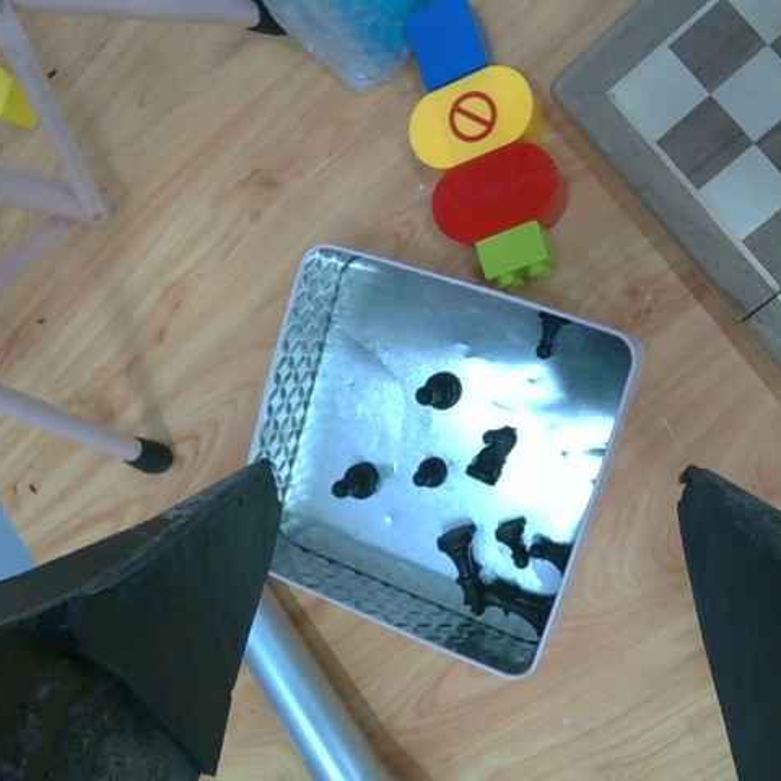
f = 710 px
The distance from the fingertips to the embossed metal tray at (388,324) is 25 cm.
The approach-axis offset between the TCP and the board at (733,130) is 21 cm.
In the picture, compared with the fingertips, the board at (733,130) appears higher.
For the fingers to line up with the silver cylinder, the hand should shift 8 cm left.
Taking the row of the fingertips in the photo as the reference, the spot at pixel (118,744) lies below it.
